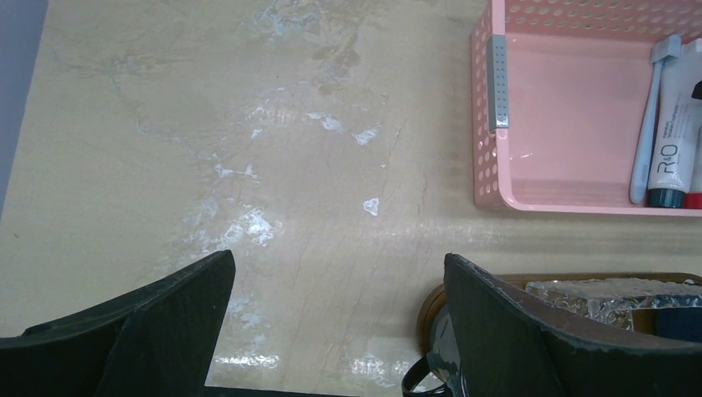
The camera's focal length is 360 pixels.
So which is further, the basket near (497, 165) or point (126, 240)? -> point (126, 240)
Length of the straight line joining the basket near (497, 165) and point (684, 152)? -> ~22.2 centimetres
What's the range from the camera to point (290, 215)? -> ~34.5 centimetres
